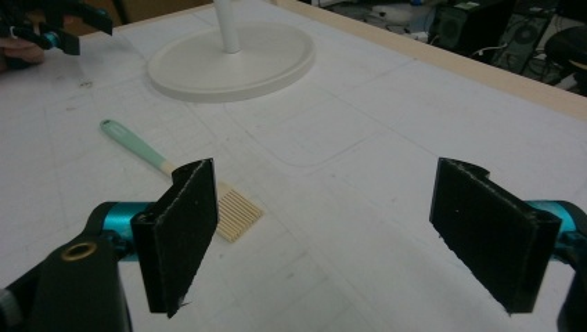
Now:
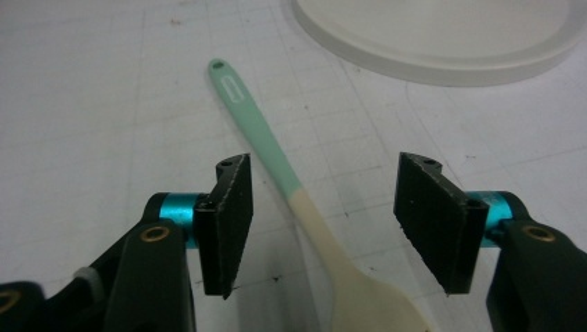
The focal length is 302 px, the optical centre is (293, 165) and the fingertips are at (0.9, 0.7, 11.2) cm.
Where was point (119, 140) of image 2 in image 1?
[47, 176]
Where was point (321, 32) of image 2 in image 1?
[170, 91]
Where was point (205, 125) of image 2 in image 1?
[105, 153]
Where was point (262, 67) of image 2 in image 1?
[136, 117]
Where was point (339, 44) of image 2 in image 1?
[181, 94]
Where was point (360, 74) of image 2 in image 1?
[197, 106]
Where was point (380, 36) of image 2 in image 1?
[203, 84]
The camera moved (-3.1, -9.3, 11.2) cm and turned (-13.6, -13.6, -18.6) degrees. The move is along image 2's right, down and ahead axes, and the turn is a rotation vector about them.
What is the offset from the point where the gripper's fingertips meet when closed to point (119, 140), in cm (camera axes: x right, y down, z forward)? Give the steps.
Match in image 1: (47, 176)
Lens distortion: small
With the camera's turn undone = (47, 176) rotated by (13.6, 13.6, 18.6) degrees = (159, 47)
Disparity in y = 47 − 140 = -93 px
Pixels from centre = 47 − 165 = -118 px
Depth = (focal length × move down − pixels from centre × move ahead) ÷ disparity = (302 × (-9.3) − (-118) × 11.2) ÷ (-93) = (-2808.6 − (-1321.6)) ÷ (-93) = -1487 ÷ (-93) = 16.0 cm
Right of the camera = (x − centre x) × depth ÷ focal length = (119 − 293) × 16.0 ÷ 302 = -9.2 cm
Down from the camera = (y − centre y) × depth ÷ focal length = (140 − 165) × 16.0 ÷ 302 = -1.3 cm
From the fingertips = (right, down, depth) − fingertips = (-9.2, -1.3, 16.0) − (0.9, 0.7, 11.2) = (-10.1, -2.0, 4.8) cm
Between the fingers? no
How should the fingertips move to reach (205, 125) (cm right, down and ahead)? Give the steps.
Match in image 1: (105, 153)
Lens distortion: small
With the camera's turn undone = (105, 153) rotated by (13.6, 13.6, 18.6) degrees = (208, 39)
Disparity in y = 39 − 125 = -86 px
Pixels from centre = 39 − 165 = -126 px
Depth = (focal length × move down − pixels from centre × move ahead) ÷ disparity = (302 × (-9.3) − (-126) × 11.2) ÷ (-86) = (-2808.6 − (-1411.2)) ÷ (-86) = -1397.4 ÷ (-86) = 16.2 cm
Right of the camera = (x − centre x) × depth ÷ focal length = (205 − 293) × 16.2 ÷ 302 = -4.7 cm
Down from the camera = (y − centre y) × depth ÷ focal length = (125 − 165) × 16.2 ÷ 302 = -2.1 cm
From the fingertips = (right, down, depth) − fingertips = (-4.7, -2.1, 16.2) − (0.9, 0.7, 11.2) = (-5.6, -2.8, 5.0) cm
Between the fingers? no
